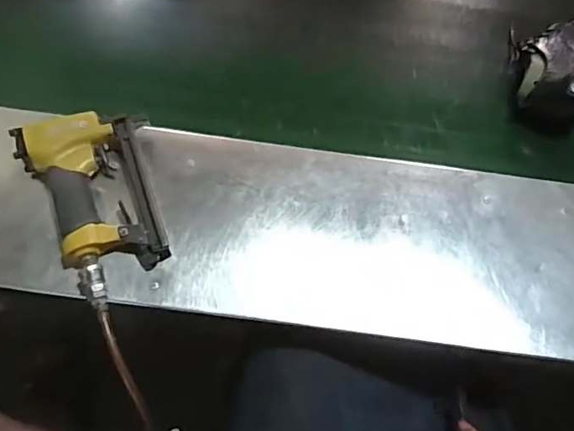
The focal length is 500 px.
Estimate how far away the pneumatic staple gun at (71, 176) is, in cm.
55.5
